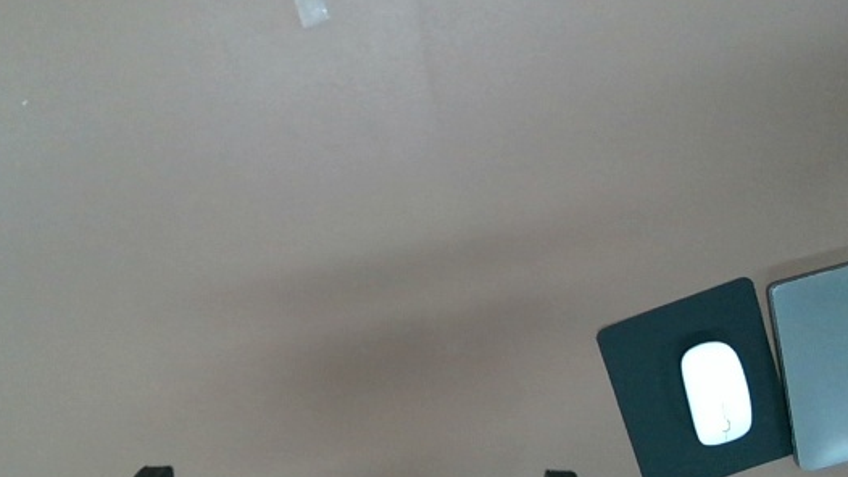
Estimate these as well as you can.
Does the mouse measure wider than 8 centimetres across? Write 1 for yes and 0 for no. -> 0
